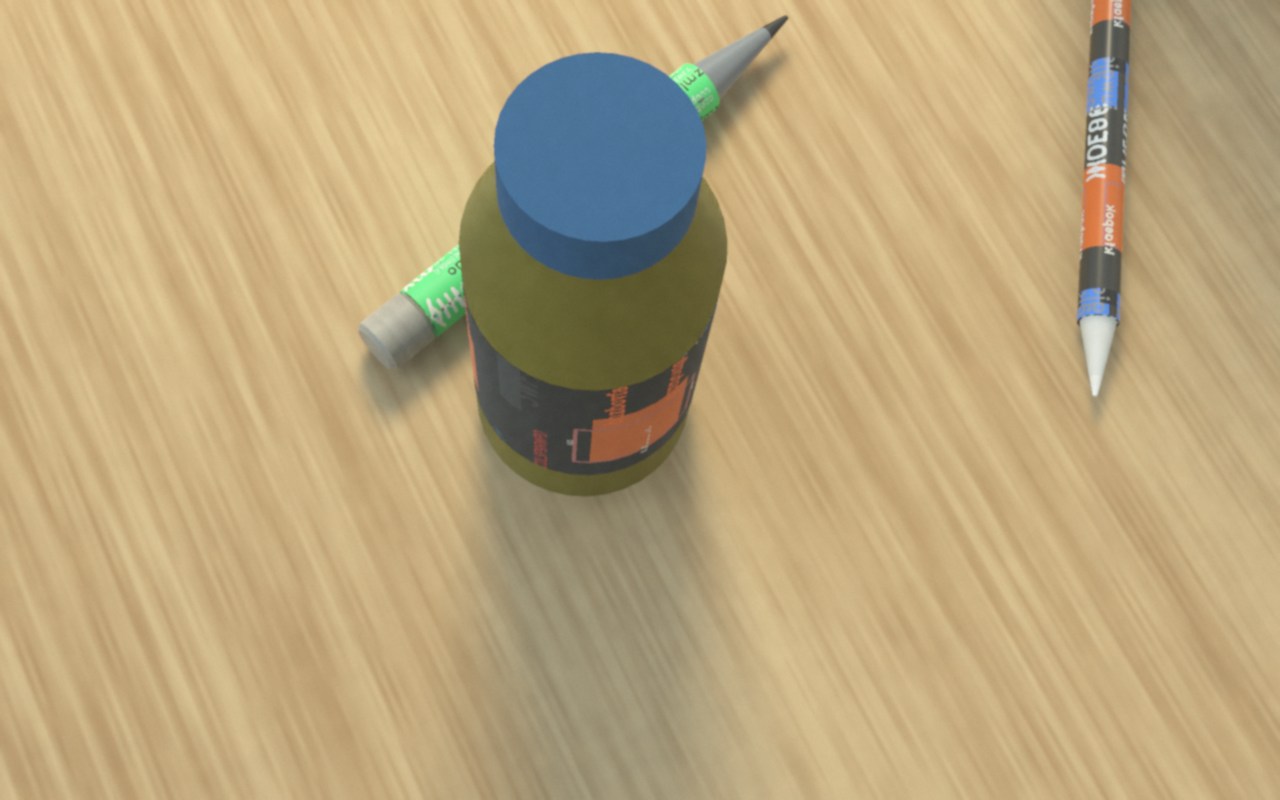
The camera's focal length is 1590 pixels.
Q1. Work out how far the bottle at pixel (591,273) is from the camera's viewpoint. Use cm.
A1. 22.9 centimetres

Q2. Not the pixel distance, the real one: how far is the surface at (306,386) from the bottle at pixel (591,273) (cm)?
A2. 11.0 centimetres

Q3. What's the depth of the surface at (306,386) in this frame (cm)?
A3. 31.9 centimetres

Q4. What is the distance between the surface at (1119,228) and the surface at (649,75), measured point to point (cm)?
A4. 14.5 centimetres

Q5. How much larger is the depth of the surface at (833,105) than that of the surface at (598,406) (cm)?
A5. 8.4 centimetres

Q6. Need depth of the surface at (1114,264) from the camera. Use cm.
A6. 32.9 centimetres

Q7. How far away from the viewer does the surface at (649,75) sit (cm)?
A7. 22.8 centimetres

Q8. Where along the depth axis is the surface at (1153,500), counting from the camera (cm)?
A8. 32.1 centimetres

